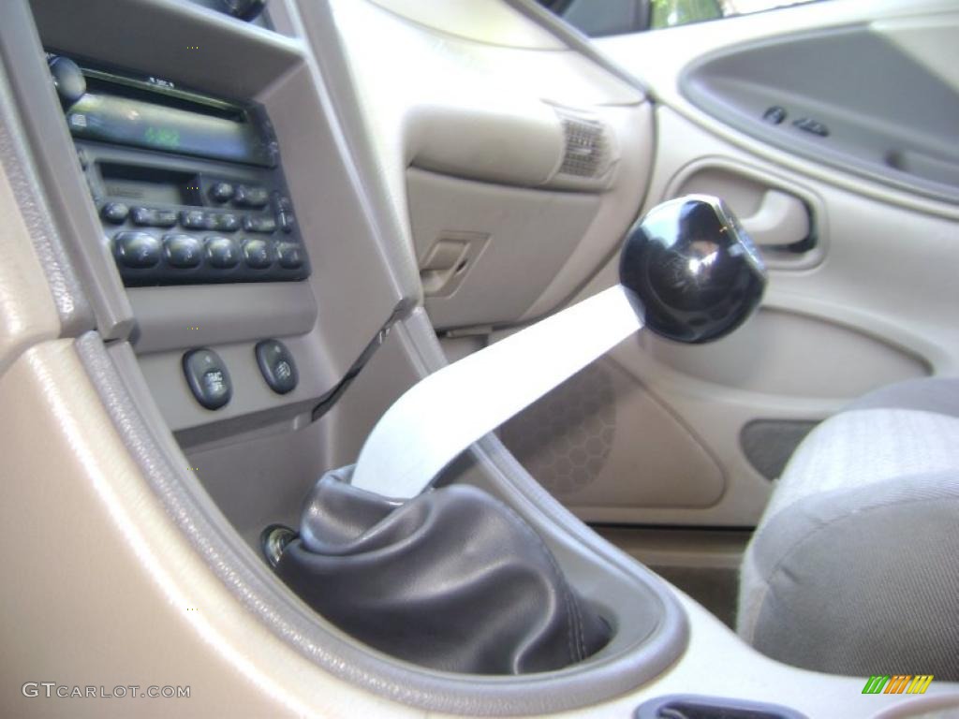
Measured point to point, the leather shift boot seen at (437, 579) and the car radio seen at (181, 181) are 25 centimetres apart.
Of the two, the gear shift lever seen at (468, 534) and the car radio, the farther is the car radio.
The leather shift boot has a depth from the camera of 51 centimetres.
